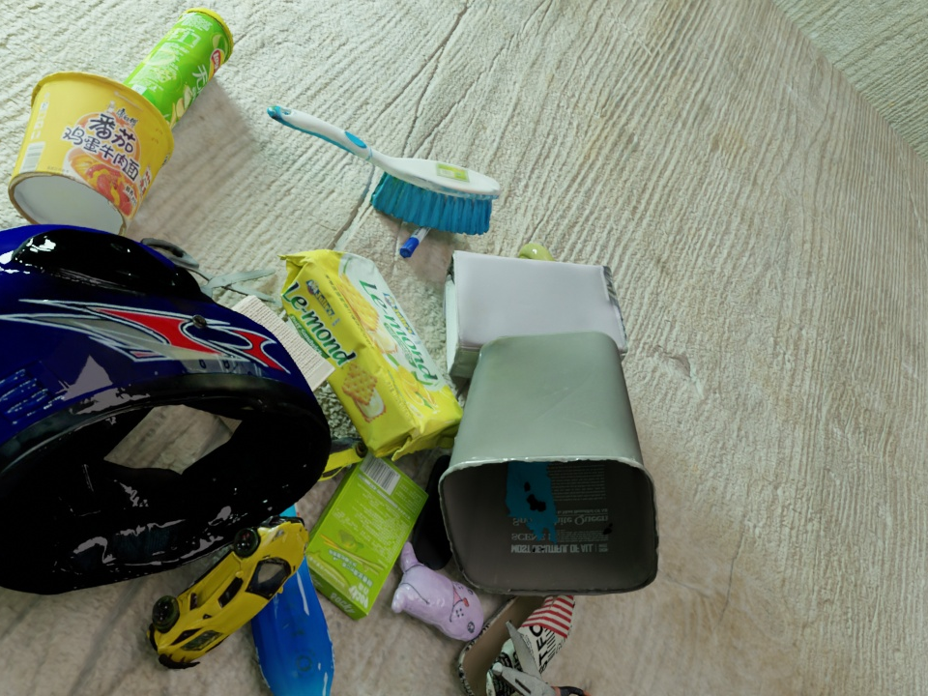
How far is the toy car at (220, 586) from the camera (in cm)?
70.7
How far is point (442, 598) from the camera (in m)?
0.855
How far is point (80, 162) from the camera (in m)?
0.772
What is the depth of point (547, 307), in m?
1.003
